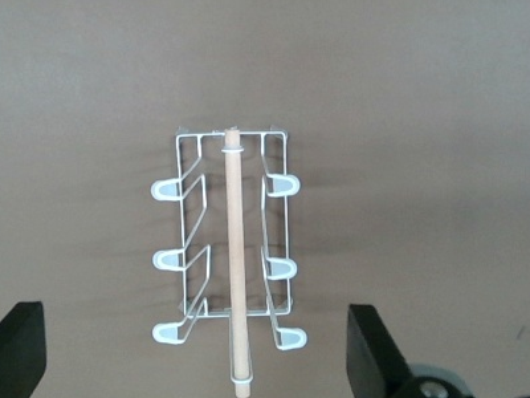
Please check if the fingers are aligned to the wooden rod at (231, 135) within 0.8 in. no
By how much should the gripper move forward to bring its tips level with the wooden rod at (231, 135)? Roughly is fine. approximately 30 cm
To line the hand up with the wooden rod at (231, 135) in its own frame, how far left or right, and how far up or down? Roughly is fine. 1 cm to the right and 4 cm up
